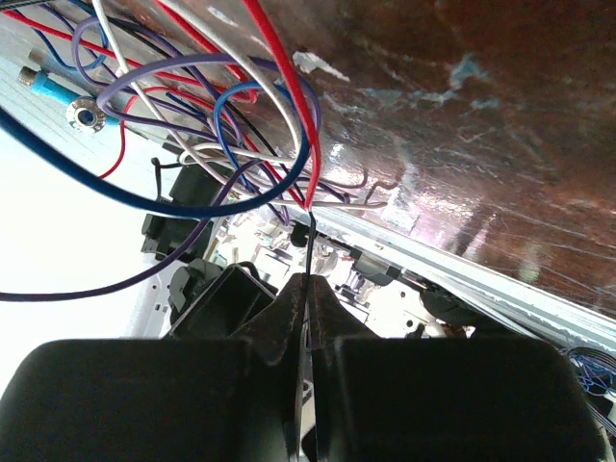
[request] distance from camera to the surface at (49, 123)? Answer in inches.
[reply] It's 24.7 in away.
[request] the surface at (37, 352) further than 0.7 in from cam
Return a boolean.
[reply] True
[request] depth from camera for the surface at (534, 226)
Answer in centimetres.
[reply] I'd say 10.0 cm.
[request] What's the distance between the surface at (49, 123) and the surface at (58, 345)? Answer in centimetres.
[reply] My estimate is 75.2 cm.
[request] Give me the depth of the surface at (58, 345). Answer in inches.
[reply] Roughly 1.3 in.
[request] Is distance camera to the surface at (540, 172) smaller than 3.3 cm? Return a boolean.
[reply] False
